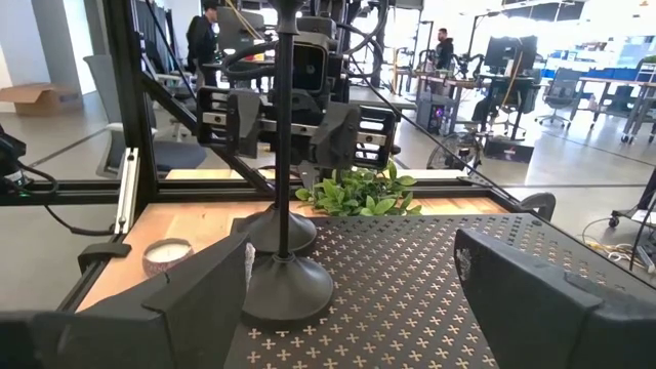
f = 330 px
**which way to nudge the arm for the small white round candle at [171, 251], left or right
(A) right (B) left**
B

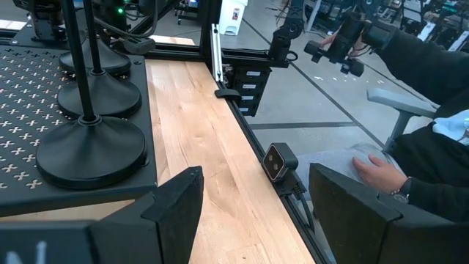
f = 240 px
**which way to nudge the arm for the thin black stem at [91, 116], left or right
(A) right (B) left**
B

